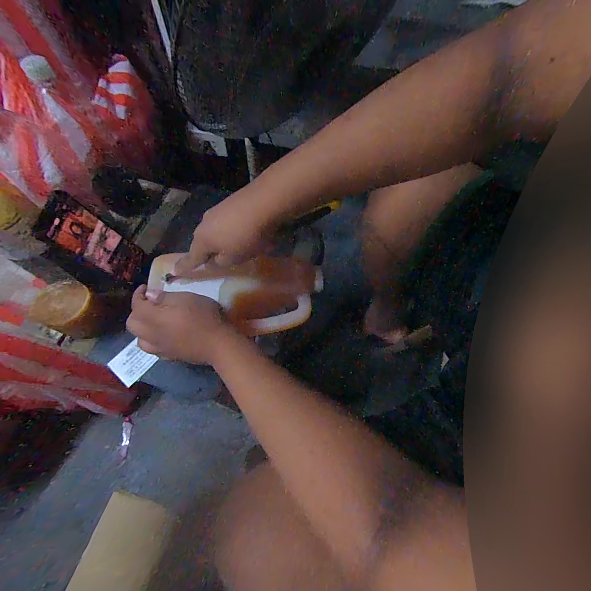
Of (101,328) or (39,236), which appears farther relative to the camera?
(101,328)

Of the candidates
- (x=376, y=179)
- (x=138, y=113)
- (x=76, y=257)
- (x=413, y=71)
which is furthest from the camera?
(x=138, y=113)

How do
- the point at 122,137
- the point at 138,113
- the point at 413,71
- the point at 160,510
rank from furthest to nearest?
the point at 138,113, the point at 122,137, the point at 160,510, the point at 413,71

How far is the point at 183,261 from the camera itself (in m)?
0.388

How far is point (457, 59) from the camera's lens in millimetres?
287

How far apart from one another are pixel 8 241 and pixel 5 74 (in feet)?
1.444

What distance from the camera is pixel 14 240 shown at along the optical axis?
383 millimetres

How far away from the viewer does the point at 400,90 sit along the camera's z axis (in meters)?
0.311

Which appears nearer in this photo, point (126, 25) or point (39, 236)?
point (39, 236)

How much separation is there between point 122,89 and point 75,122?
204mm

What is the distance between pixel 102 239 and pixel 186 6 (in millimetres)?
578

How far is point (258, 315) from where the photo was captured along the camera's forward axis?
0.446 meters

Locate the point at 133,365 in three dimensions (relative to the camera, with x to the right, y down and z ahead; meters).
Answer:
(-0.249, 0.107, 0.468)

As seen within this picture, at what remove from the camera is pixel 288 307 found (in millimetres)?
457

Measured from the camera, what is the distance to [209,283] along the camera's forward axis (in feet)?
1.396

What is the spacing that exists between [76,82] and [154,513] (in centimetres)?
89.4

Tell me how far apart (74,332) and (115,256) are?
13.1cm

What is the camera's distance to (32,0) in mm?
593

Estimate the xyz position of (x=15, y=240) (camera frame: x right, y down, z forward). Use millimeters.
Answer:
(-353, -69, 384)

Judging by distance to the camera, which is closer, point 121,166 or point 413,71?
point 413,71

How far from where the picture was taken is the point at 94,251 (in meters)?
0.457

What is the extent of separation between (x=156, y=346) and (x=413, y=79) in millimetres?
414

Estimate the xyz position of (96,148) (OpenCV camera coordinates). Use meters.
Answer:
(-0.380, -0.282, 0.582)
